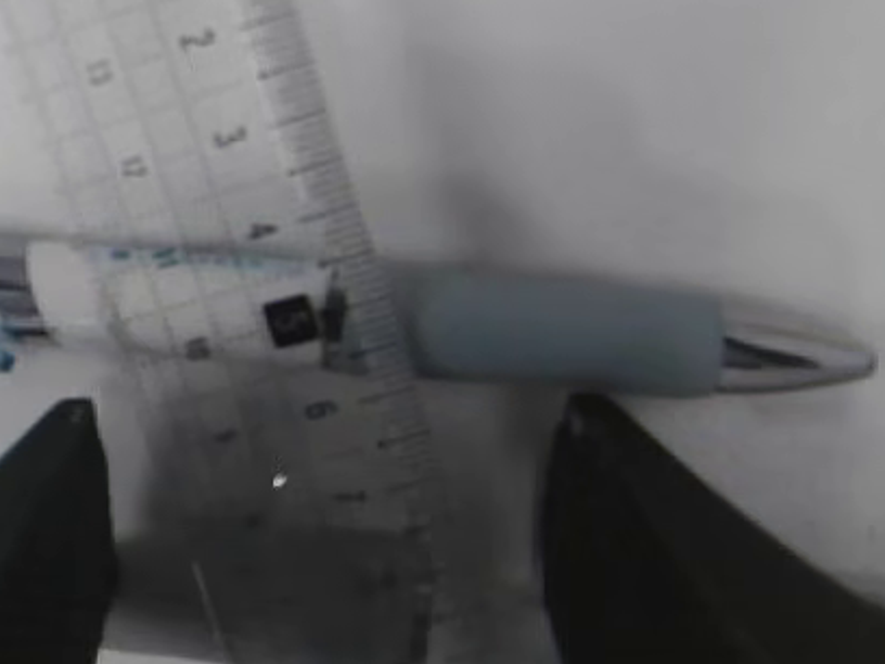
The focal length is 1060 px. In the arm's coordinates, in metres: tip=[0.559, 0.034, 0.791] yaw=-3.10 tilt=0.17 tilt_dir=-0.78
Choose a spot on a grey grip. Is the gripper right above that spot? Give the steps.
Grey grip: at (545, 333)
Spot straight below the gripper: (321, 430)
Error right in the image ~ 0.024 m
Error up in the image ~ 0.015 m
Image right, in the arm's axes = (cos(yaw), sin(yaw)) = (cos(-3.10), sin(-3.10)) = (-0.999, -0.042)
Image up, in the arm's axes = (-sin(yaw), cos(yaw)) = (0.042, -0.999)
Move = error right * image right + error up * image up = 0.024 * (-0.999, -0.042) + 0.015 * (0.042, -0.999) = (-0.023, -0.016) m
New position = tip + move = (0.559, 0.034) + (-0.023, -0.016) = (0.536, 0.018) m
Distance to move = sqrt((-0.023)**2 + (-0.016)**2) = 0.028 m
Lined up (within 0.02 m)? 0.028 >= 0.02, so no
